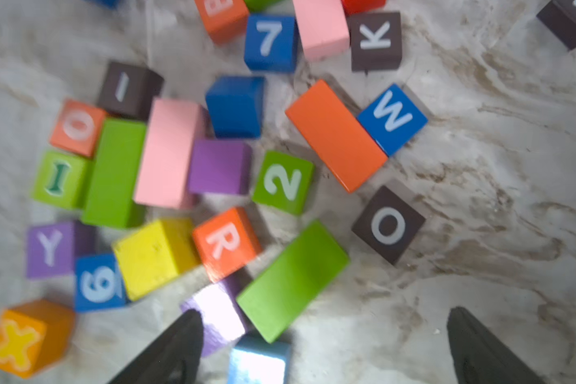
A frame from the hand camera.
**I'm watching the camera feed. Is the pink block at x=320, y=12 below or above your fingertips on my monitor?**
above

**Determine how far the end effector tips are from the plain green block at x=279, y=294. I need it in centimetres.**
5.9 centimeters

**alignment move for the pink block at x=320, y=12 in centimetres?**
left 0.5 centimeters, up 9.2 centimeters

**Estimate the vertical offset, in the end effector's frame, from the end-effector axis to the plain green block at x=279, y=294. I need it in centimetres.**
down 3.5 centimeters

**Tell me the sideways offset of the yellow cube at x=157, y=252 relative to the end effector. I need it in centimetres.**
left 8.7 centimeters

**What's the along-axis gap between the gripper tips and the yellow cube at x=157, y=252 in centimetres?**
4.3 centimeters

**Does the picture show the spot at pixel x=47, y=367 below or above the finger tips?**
below

